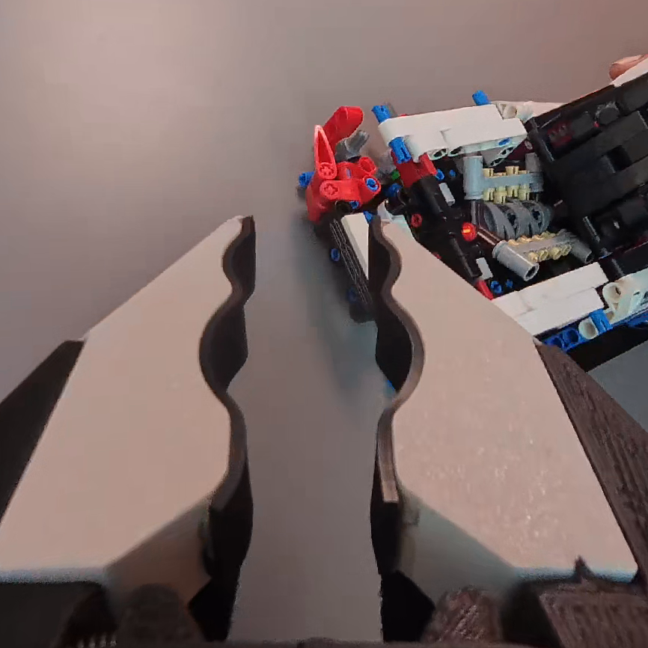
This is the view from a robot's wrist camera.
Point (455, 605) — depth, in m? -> 0.062 meters
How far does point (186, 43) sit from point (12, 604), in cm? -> 21.1 centimeters
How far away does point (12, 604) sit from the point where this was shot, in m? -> 0.062 meters
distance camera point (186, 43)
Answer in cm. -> 22.2 centimeters
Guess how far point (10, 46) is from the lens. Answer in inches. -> 7.2 inches
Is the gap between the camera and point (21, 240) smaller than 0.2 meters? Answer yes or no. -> yes
